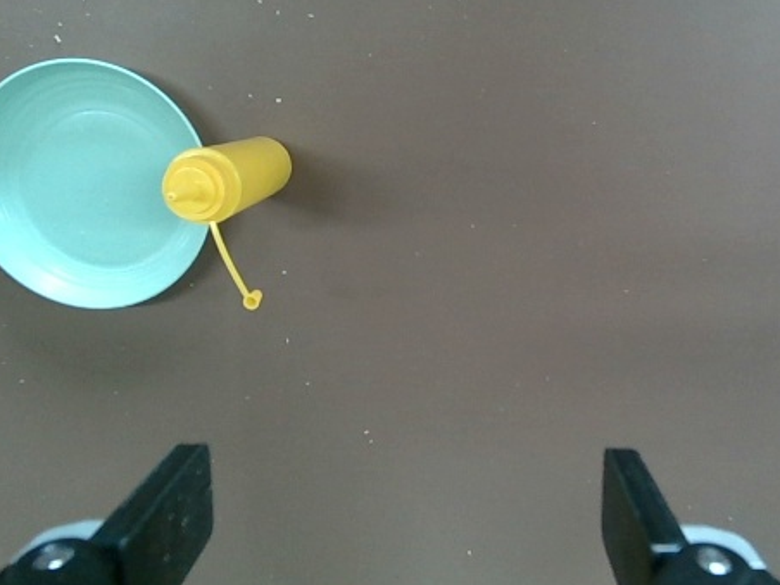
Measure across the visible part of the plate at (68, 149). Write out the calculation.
True span ~ 19.7 cm
Edges: (74, 60), (89, 308)
Span in the image = sqrt((89 - 74)**2 + (308 - 60)**2) = 248 px
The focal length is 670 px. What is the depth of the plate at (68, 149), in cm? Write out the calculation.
Depth = focal length * true span / span in the image = 670 * 19.7 / 248 = 53.2 cm
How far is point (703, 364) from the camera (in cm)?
57.8
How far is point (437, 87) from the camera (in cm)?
53.0
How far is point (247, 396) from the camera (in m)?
0.582
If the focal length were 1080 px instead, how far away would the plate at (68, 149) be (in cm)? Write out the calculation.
Depth = focal length * true span / span in the image = 1080 * 19.7 / 248 = 85.8 cm
